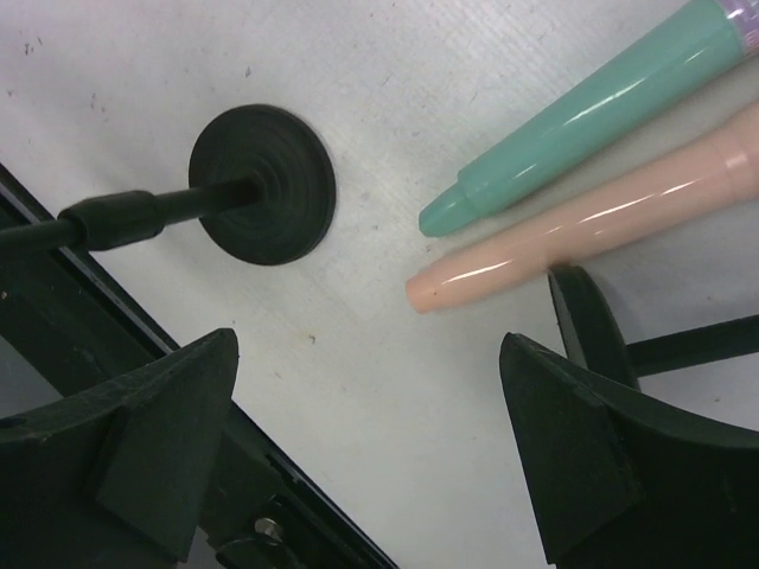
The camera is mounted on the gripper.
The forward offset of the black round disc near (259, 142) from the gripper's fingertips along the approach axis is 18.2 cm.
Measured along the approach axis, the fingertips are short of the mint-green microphone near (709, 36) by 12.3 cm.
Compared with the fingertips, the mint-green microphone sits off to the side by 14.3 cm to the right.
